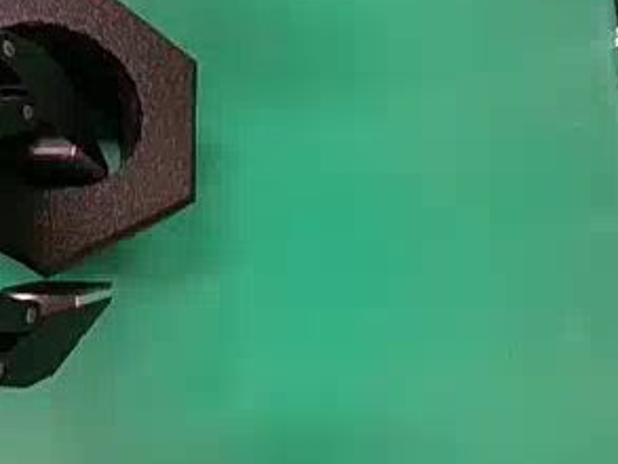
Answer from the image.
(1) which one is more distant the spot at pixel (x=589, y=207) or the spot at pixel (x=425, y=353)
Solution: spot at pixel (x=589, y=207)
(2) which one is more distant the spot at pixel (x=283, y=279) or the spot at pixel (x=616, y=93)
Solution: spot at pixel (x=616, y=93)
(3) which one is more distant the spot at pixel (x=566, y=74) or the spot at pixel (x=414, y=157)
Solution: spot at pixel (x=566, y=74)
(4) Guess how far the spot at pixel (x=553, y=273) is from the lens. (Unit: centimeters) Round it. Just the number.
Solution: 35
